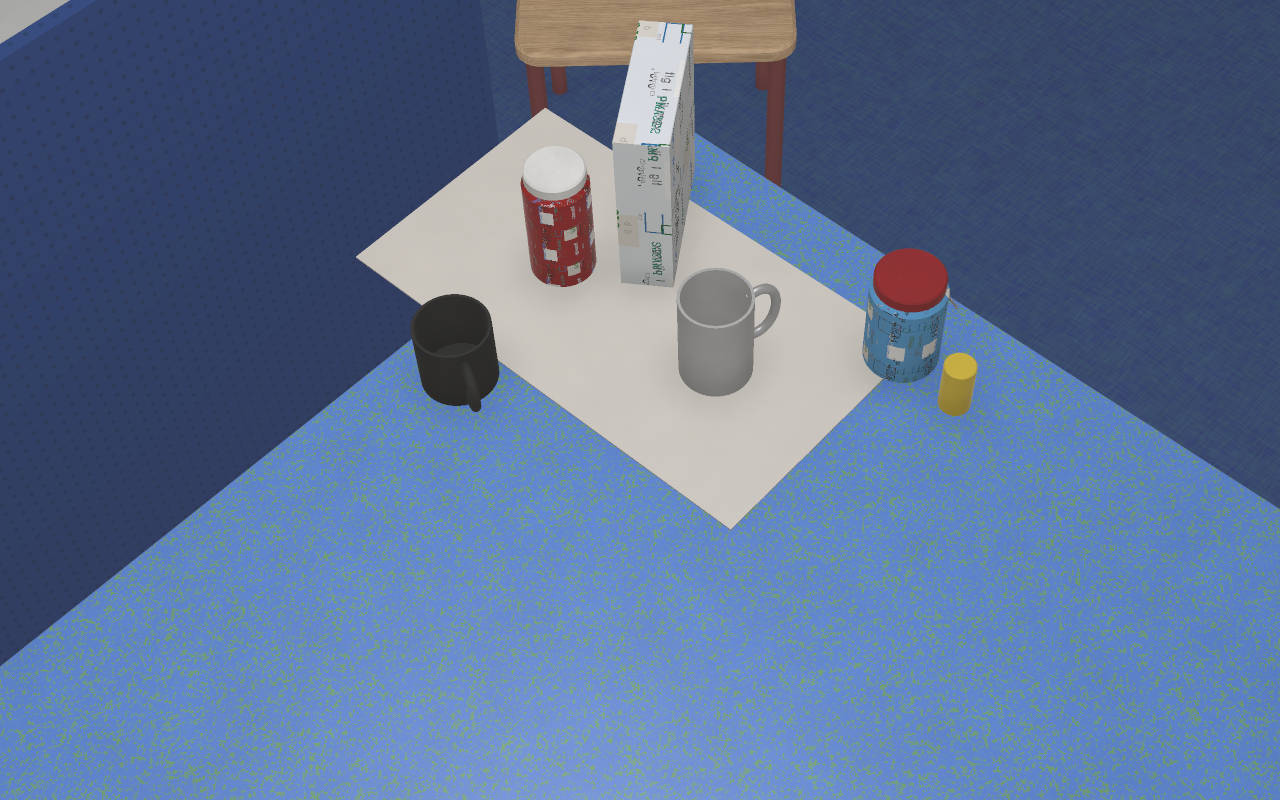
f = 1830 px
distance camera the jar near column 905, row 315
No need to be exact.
1.8 meters
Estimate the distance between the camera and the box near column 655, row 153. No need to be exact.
1.8 meters
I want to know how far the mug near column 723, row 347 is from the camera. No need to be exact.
1.8 meters
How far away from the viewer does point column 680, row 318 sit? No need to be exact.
1.8 meters
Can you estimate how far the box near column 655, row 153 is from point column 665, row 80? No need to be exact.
0.1 meters
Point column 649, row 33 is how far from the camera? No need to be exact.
1.9 meters
